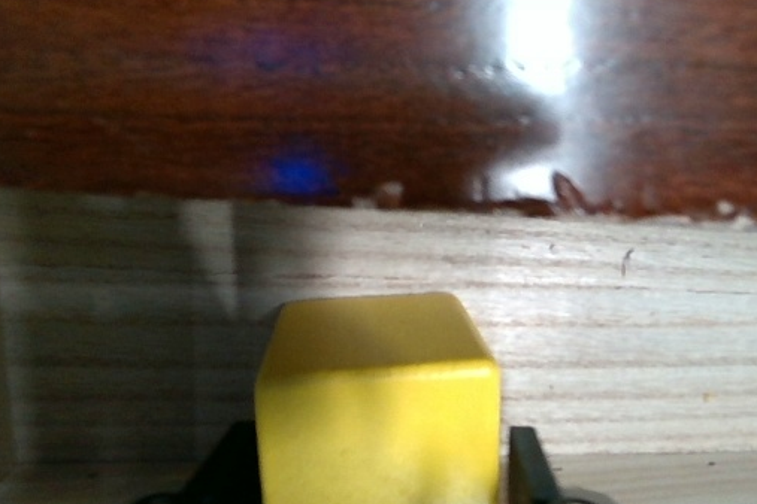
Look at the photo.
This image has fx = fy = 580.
the yellow block @ (x=377, y=434) up/down from approach axis (gripper frame) = Up 2.6 cm
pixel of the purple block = Purple block not found
